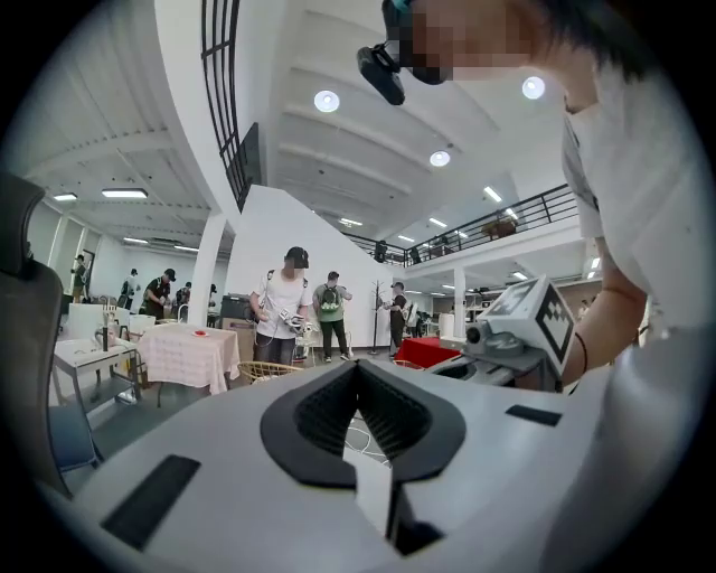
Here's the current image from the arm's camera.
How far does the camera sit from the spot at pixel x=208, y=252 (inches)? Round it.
81 in
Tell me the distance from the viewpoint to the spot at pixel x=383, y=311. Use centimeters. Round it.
414 cm
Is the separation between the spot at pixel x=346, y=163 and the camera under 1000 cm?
yes
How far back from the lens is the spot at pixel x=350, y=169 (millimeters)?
5087 mm
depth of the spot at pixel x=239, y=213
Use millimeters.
3011 mm
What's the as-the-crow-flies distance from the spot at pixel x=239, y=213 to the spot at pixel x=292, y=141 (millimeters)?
2997 mm
